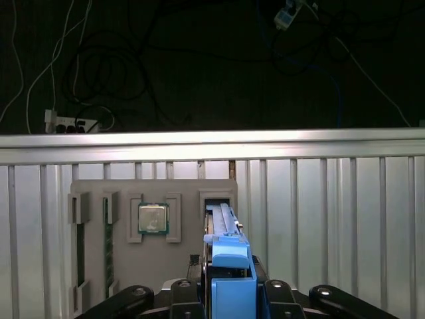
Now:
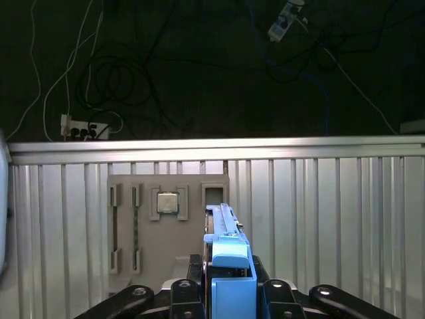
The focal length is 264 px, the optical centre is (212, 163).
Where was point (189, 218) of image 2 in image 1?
[182, 239]
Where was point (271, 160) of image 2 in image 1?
[294, 160]
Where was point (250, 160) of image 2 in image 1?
[265, 160]
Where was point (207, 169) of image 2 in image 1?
[207, 173]
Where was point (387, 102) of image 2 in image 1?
[405, 96]
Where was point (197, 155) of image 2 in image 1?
[194, 153]
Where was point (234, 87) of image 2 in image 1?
[237, 80]
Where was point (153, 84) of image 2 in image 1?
[148, 77]
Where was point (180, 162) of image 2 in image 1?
[171, 162]
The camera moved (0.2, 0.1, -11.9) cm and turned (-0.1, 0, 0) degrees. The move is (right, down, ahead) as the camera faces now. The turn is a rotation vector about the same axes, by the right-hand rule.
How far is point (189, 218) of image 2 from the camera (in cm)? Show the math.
Match in image 1: (182, 239)
Lens distortion: small
Corrected for the turn = (182, 239) rotated by (0.1, 0, 0) degrees = (182, 239)
Disparity in y = 239 - 218 = 21 px
Pixels from centre = 239 - 163 = 76 px
Depth = (focal length * move down - pixels from centre * move ahead) / disparity = (264 * 0.1 - 76 * (-11.9)) / 21 = (26.4 - (-904.4)) / 21 = 930.8 / 21 = 44.3 cm
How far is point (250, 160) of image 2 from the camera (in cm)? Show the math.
Match in image 1: (265, 160)
Lens distortion: small
Corrected for the turn = (265, 160) rotated by (0.1, 0, 0) degrees = (265, 160)
Disparity in x = 265 - 250 = 15 px
Pixels from centre = 265 - 212 = 53 px
Depth = (focal length * move right - pixels from centre * move ahead) / disparity = (264 * 0.2 - 53 * (-11.9)) / 15 = (52.8 - (-630.7)) / 15 = 683.5 / 15 = 45.6 cm
